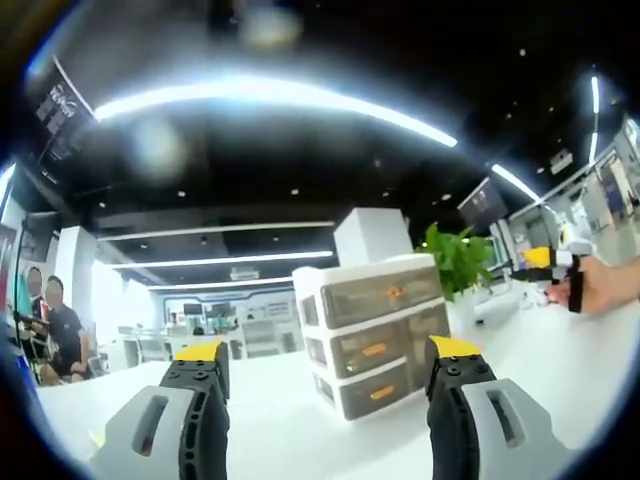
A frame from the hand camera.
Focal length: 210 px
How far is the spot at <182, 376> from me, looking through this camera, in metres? roughly 0.06 m
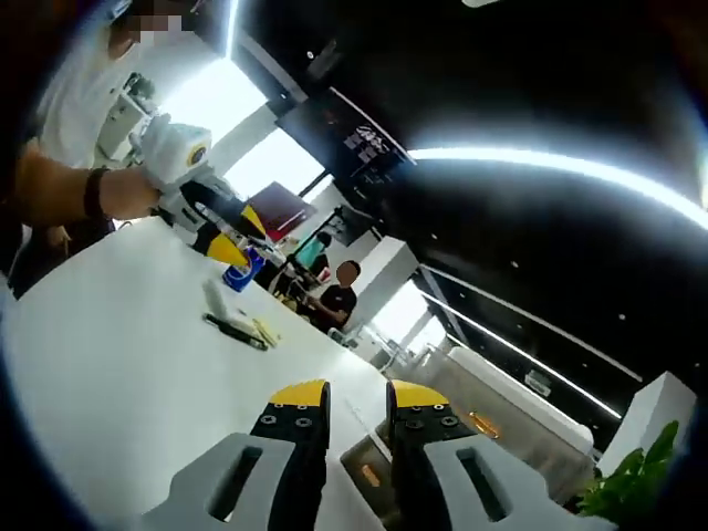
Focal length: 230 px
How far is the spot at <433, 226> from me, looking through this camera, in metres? roughly 3.59 m
